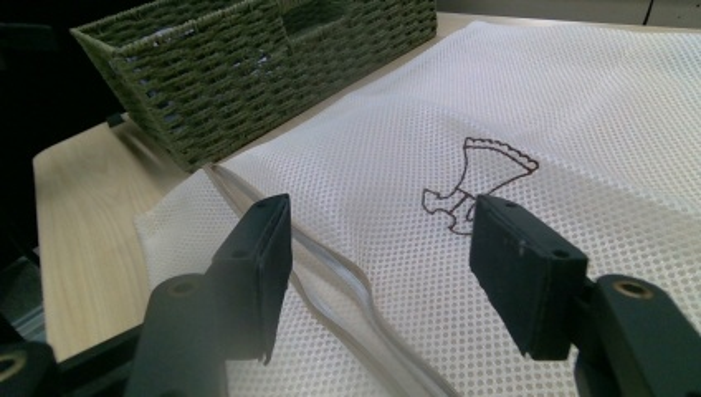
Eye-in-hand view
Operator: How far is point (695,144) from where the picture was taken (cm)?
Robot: 22.3cm.
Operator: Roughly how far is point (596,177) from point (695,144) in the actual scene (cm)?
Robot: 7.6cm
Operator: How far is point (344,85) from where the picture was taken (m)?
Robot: It's roughly 0.425m from the lens.
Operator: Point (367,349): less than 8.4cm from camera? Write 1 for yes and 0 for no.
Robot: 0
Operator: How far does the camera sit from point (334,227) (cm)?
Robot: Maybe 22.9cm.
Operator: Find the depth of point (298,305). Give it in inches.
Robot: Roughly 8.1in.
